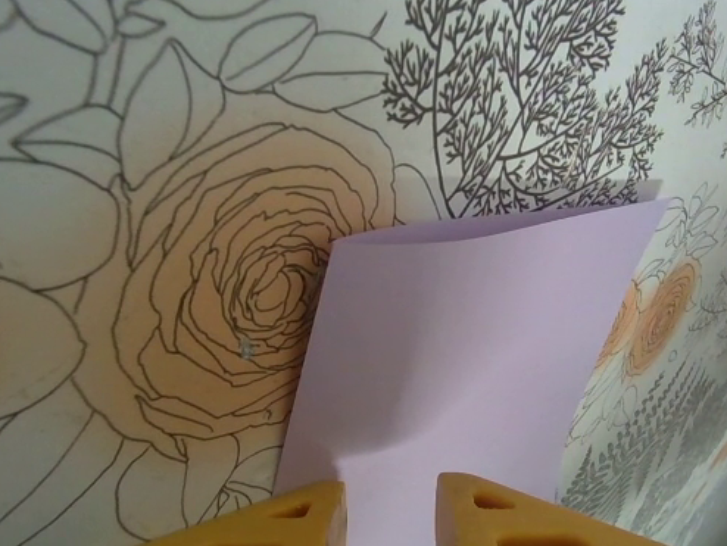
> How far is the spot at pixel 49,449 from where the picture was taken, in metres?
0.056m
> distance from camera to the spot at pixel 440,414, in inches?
4.0in
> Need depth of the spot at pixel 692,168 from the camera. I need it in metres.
0.137m
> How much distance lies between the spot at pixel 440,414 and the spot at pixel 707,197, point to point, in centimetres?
10.3cm
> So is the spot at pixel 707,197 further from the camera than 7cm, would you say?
Yes
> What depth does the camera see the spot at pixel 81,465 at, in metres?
0.059m
